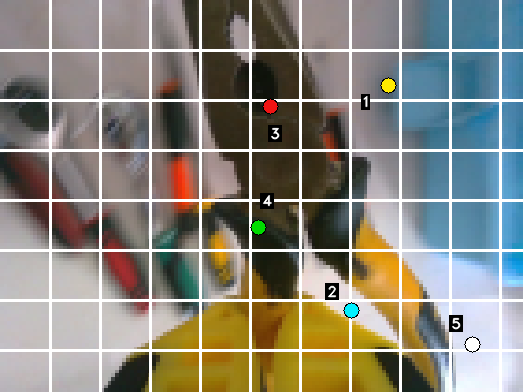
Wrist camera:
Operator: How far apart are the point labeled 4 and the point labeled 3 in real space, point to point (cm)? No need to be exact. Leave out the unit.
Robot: 3
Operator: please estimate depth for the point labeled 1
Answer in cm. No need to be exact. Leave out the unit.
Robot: 26
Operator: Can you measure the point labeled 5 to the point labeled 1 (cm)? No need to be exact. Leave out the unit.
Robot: 25
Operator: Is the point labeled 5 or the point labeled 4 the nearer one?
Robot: point labeled 4
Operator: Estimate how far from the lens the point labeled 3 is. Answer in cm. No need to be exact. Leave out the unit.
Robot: 7
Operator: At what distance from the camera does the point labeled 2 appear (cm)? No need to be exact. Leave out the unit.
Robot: 26
